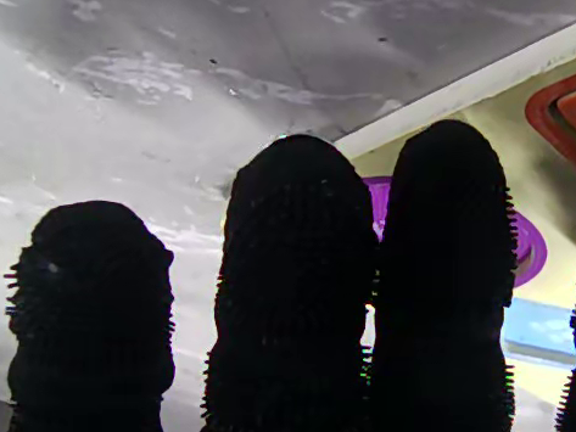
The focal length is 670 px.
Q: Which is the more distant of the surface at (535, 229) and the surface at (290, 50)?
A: the surface at (535, 229)
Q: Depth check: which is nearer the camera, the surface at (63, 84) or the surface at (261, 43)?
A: the surface at (261, 43)
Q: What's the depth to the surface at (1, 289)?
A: 233 mm
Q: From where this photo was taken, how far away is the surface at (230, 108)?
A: 114 mm
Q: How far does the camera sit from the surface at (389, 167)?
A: 113 mm
